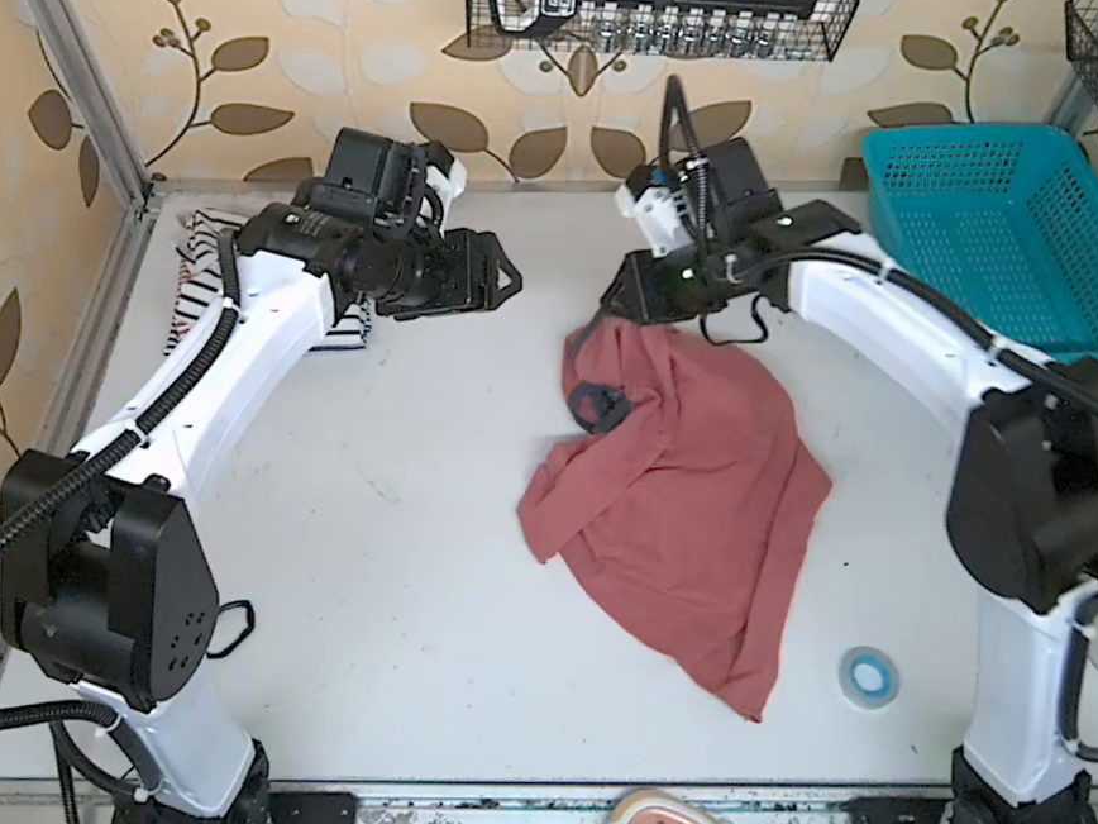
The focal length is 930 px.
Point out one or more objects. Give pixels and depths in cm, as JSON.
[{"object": "blue tape roll", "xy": [868, 674], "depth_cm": 84.3}]
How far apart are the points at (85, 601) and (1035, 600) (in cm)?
53.1
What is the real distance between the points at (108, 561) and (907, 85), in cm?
101.6
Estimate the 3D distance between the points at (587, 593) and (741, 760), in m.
0.192
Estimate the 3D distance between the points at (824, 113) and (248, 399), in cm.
89.1
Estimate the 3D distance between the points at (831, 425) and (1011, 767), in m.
0.403
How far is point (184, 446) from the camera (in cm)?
48.6
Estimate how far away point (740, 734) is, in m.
0.819
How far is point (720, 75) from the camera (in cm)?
113.6
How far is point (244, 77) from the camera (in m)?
1.126
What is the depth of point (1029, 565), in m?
0.529
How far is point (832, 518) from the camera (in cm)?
93.7
